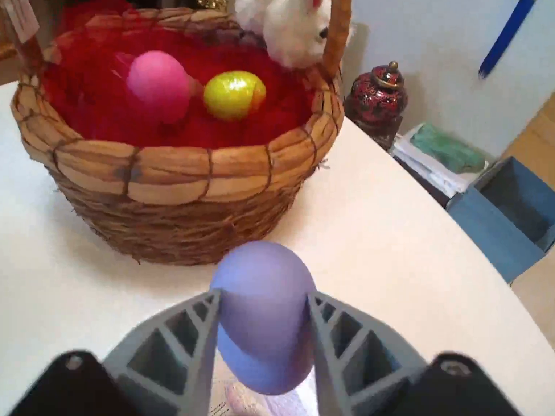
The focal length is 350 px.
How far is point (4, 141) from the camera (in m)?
0.339
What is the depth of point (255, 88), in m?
0.241
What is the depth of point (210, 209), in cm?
21.4
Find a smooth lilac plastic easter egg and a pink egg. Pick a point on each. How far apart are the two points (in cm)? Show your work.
Smooth lilac plastic easter egg: pixel (264, 283), depth ≈ 11.3 cm
Pink egg: pixel (158, 81), depth ≈ 21.1 cm
Gap across the image ≈ 11.8 cm
Depth gap = 21.1 - 11.3 = 9.8 cm
Straight-line distance = √(gap across the image² + depth gap²) = √(11.8² + 9.8²) = 15.3 cm
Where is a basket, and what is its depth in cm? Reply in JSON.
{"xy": [174, 206], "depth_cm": 20.1}
